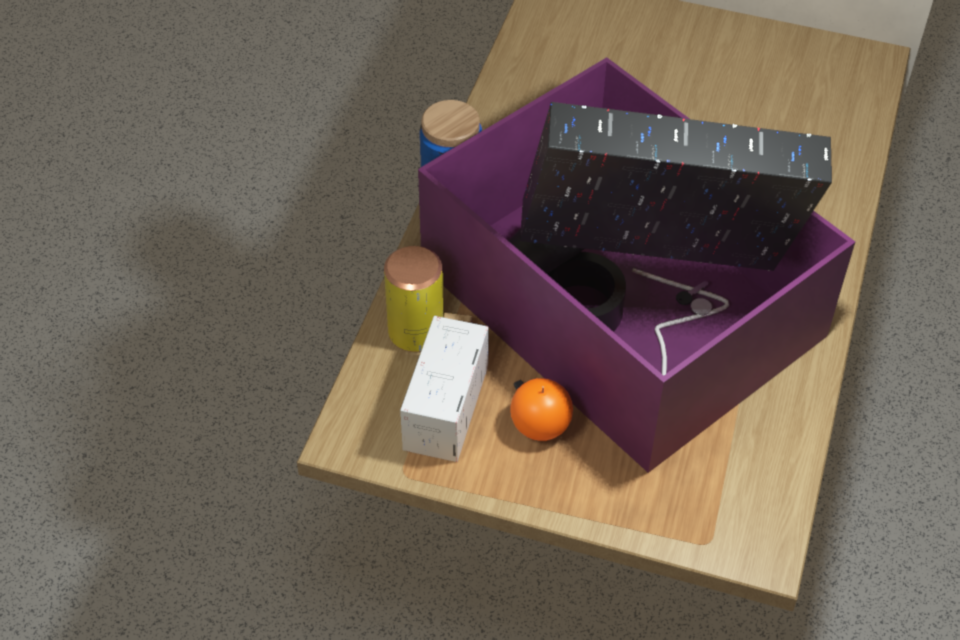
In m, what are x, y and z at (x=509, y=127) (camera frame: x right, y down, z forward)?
(0.035, -0.230, 1.802)

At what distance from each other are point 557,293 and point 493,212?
29.4 cm

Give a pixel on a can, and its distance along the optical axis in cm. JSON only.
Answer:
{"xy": [412, 295], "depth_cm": 170.2}

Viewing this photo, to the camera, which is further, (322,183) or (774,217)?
(322,183)

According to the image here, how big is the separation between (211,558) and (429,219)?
2.601ft

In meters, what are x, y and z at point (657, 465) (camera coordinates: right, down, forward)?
(0.198, 0.163, 1.687)

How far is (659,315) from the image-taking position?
5.974ft

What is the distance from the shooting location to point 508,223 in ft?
6.278

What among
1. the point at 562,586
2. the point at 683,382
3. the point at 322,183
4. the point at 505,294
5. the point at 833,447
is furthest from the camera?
the point at 322,183

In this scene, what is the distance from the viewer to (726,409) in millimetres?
1726

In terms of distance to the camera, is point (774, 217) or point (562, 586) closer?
point (774, 217)

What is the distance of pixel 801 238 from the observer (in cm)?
173.6

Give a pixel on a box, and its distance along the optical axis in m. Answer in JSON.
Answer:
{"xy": [672, 186], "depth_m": 1.557}

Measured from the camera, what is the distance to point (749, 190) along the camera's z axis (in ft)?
5.097

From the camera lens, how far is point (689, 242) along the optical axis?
166.5 centimetres

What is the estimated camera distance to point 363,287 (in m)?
2.648

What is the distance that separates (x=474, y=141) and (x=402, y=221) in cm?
98.6

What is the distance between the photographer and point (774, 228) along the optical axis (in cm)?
162.3

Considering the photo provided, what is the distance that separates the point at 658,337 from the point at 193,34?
1615 millimetres
